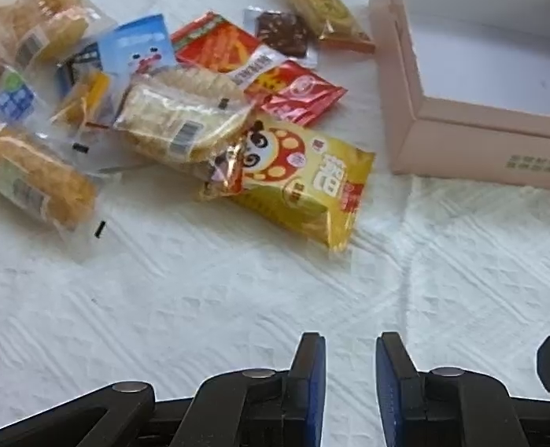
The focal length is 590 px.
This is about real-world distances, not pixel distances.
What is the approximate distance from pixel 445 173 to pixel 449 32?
0.177m

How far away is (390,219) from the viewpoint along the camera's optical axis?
37.8 cm

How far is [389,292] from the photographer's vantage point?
34.8cm

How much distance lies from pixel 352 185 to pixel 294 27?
18.0 cm

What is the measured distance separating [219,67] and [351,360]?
23.7cm

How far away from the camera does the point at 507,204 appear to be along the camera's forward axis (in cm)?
39.4

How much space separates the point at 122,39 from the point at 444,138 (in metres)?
0.253

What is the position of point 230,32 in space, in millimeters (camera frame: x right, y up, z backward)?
(-38, 151, -451)

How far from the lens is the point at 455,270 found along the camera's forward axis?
0.360 metres

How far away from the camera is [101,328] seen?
318 millimetres

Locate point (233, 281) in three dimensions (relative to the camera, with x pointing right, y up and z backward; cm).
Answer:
(-2.5, -3.4, -34.5)

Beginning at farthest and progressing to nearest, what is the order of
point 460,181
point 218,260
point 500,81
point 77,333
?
point 500,81, point 460,181, point 218,260, point 77,333

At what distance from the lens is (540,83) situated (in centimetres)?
47.8

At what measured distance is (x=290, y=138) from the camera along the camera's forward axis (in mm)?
375

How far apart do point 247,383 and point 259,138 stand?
0.938 ft

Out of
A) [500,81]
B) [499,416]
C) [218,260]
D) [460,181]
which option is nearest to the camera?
[499,416]

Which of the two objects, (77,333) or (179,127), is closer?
(77,333)

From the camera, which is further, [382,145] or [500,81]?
[500,81]

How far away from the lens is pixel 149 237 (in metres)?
0.355

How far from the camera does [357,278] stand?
35.0cm

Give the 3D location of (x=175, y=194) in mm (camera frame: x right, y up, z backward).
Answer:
(-63, 18, -373)

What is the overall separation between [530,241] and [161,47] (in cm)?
30.4

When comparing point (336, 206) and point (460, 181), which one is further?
point (460, 181)
